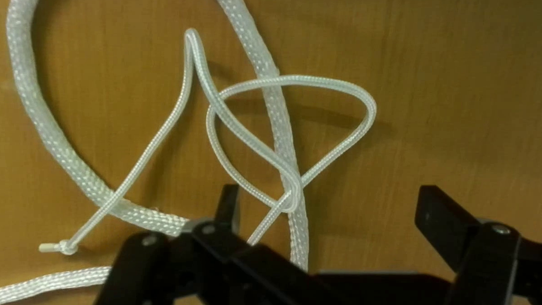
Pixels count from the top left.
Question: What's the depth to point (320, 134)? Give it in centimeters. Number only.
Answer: 22.9

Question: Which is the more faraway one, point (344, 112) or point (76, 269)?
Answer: point (76, 269)

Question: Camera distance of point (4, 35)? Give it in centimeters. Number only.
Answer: 22.7

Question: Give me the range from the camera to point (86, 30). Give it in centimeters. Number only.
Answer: 22.2

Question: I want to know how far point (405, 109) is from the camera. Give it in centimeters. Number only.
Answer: 22.1

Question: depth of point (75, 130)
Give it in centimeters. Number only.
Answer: 24.2

